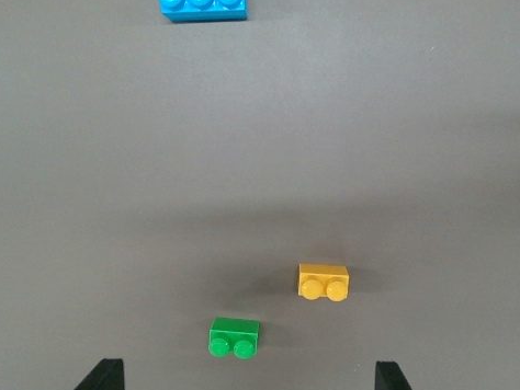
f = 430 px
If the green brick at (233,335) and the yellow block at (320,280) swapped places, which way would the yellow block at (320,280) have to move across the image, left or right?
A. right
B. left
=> B.
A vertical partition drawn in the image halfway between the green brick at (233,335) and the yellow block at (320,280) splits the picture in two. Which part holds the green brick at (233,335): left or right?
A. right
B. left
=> B.
